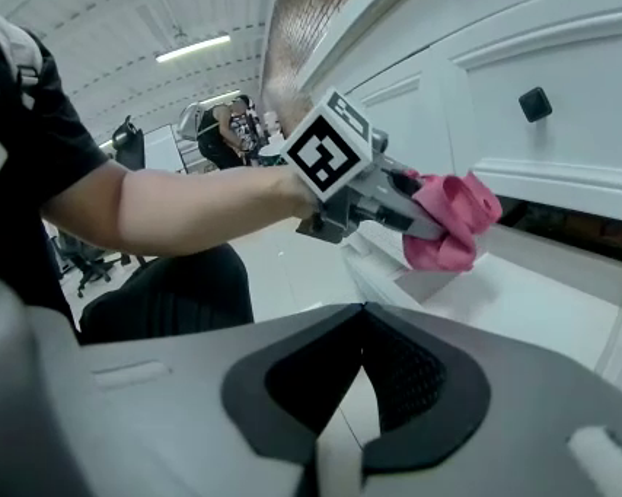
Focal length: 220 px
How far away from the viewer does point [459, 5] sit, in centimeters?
I'd estimate 11.6 cm.
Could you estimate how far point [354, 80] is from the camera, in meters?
Point [354, 80] sits about 0.416 m away.
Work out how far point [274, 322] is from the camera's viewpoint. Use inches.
Close to 3.7 in.
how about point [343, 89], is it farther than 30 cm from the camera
yes
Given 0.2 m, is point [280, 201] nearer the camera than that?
no
